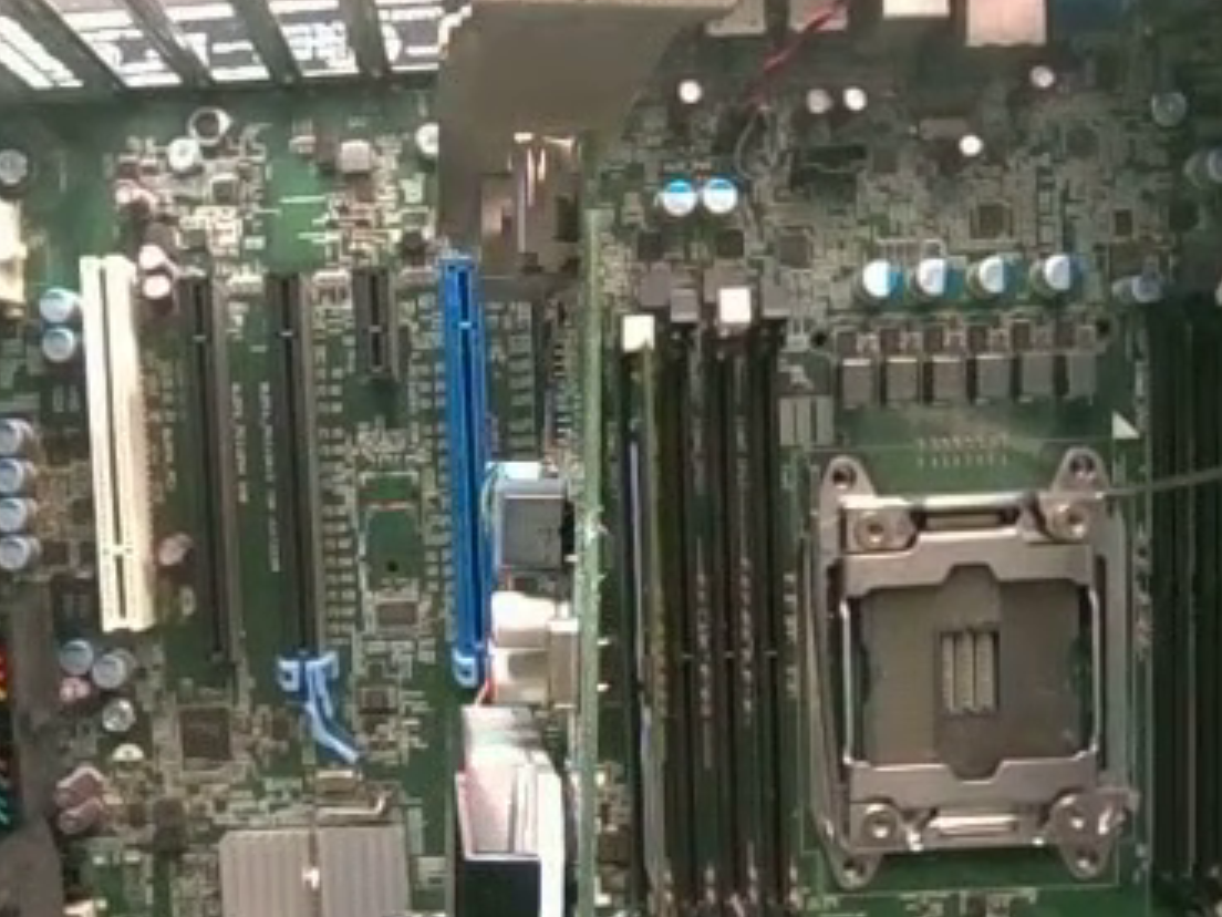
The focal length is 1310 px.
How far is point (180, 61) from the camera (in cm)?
28.6
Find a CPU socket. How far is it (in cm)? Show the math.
Location: (964, 639)
Edge pixels: (961, 496), (971, 848)
Apparent size = sqrt((971 - 961)**2 + (848 - 496)**2) = 352 px
Physical size ~ 8.3 cm
Depth = focal length * physical size / apparent size = 1310 * 8.3 / 352 = 30.9 cm
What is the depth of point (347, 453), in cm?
31.1
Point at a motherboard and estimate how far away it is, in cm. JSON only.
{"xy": [934, 380], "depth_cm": 30.2}
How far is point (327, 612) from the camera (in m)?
0.314
